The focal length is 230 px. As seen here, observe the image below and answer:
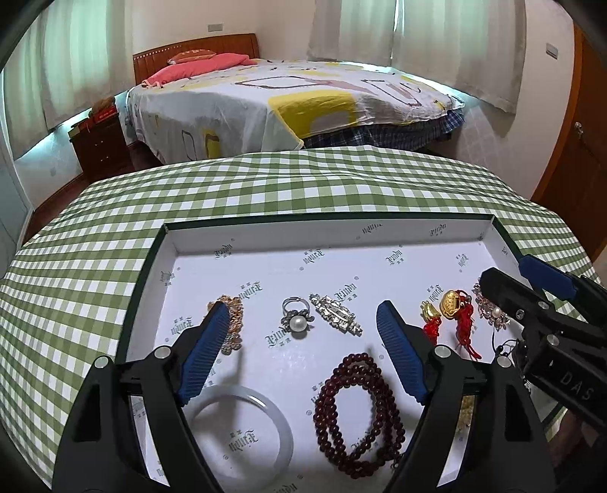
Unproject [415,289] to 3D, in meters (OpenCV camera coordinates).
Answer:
(0.090, 0.036, 0.171)

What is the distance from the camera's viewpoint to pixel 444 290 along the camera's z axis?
0.170m

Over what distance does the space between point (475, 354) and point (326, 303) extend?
0.127 m

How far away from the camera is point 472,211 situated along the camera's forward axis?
0.242 m

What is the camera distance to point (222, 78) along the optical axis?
27.76 inches

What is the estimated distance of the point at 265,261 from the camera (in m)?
0.188

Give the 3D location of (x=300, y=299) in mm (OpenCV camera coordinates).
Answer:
(-3, 39, 166)

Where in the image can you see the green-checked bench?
(95, 235)

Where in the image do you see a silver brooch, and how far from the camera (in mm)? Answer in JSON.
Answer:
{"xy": [336, 314], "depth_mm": 158}

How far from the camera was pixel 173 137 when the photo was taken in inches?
27.39

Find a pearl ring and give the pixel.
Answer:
(297, 317)

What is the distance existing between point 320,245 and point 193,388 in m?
0.153

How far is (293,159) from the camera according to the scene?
0.335m

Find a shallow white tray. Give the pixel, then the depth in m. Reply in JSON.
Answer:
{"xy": [266, 237], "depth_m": 0.188}

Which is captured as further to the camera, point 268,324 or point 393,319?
point 268,324

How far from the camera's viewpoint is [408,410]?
10.8cm

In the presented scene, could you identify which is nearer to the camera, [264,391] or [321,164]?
[264,391]

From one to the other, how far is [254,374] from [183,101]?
726 mm

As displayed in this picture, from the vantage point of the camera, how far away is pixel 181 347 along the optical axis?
2.81 inches

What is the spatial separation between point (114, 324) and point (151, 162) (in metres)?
1.777

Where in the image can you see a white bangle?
(243, 436)

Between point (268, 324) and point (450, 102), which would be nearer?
point (268, 324)

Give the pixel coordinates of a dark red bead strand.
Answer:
[357, 406]
